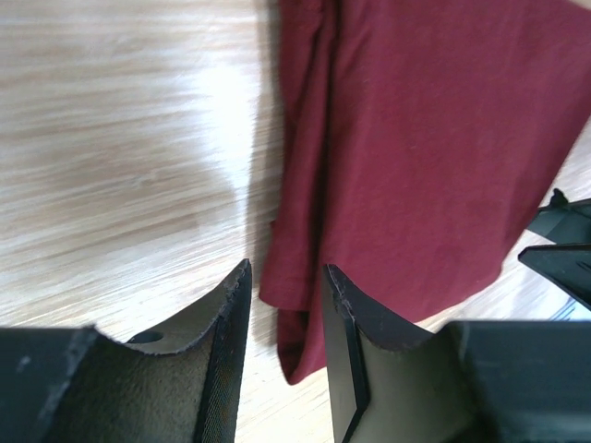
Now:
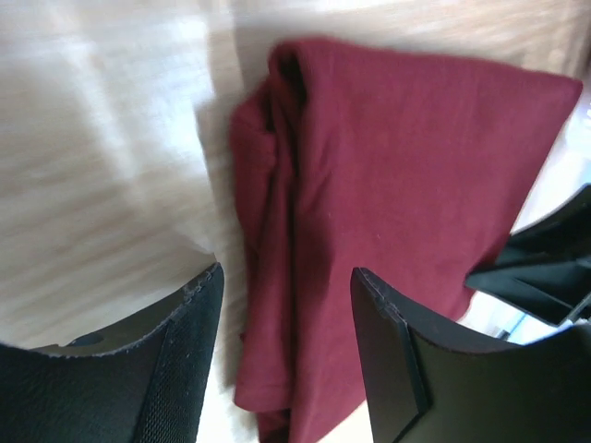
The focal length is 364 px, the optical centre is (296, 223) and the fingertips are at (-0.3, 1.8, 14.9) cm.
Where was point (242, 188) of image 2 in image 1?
[287, 51]
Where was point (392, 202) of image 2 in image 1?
[429, 112]
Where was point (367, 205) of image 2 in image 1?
[400, 108]
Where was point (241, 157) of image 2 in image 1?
[289, 12]
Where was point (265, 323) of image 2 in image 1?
[295, 202]
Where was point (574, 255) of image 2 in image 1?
out of view
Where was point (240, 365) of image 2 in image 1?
[269, 251]
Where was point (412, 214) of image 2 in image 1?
[448, 132]
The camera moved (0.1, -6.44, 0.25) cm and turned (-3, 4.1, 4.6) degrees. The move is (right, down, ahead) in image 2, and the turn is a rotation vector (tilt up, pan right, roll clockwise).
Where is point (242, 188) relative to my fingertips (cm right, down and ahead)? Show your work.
Same point in image 1: (287, 51)
Lens distortion: small
With the camera's turn undone = (287, 51) rotated by (3, -4.1, -4.6) degrees = (245, 28)
Parallax in y = 28 - 188 = -160 px
Pixels from centre = 28 - 223 = -195 px
Depth = (focal length · move down - pixels from centre · move ahead) / parallax = (364 · (-6.44) - (-195) · 0.25) / (-160) = (-2344.16 - (-48.75)) / (-160) = -2295.41 / (-160) = 14.3 cm
Right of the camera = (x - centre x) · depth / focal length = (242 - 296) · 14.3 / 364 = -2.1 cm
Down from the camera = (y - centre y) · depth / focal length = (188 - 223) · 14.3 / 364 = -1.4 cm
Offset = (right, down, depth) - fingertips = (-2.1, -1.4, 14.3) - (-0.3, 1.8, 14.9) = (-1.8, -3.2, -0.6) cm
If I closed now, would that point be between the fingertips? no
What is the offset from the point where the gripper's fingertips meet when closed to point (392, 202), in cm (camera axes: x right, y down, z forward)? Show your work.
Same point in image 1: (429, 112)
Lens distortion: small
With the camera's turn undone = (429, 112) rotated by (3, -4.1, -4.6) degrees = (392, 84)
Parallax in y = 84 - 202 = -118 px
Pixels from centre = 84 - 223 = -139 px
Depth = (focal length · move down - pixels from centre · move ahead) / parallax = (364 · (-6.44) - (-139) · 0.25) / (-118) = (-2344.16 - (-34.75)) / (-118) = -2309.41 / (-118) = 19.6 cm
Right of the camera = (x - centre x) · depth / focal length = (392 - 296) · 19.6 / 364 = 5.2 cm
Down from the camera = (y - centre y) · depth / focal length = (202 - 223) · 19.6 / 364 = -1.1 cm
Offset = (right, down, depth) - fingertips = (5.2, -1.1, 19.6) - (-0.3, 1.8, 14.9) = (5.5, -2.9, 4.7) cm
If I closed now, would that point be between the fingertips? no
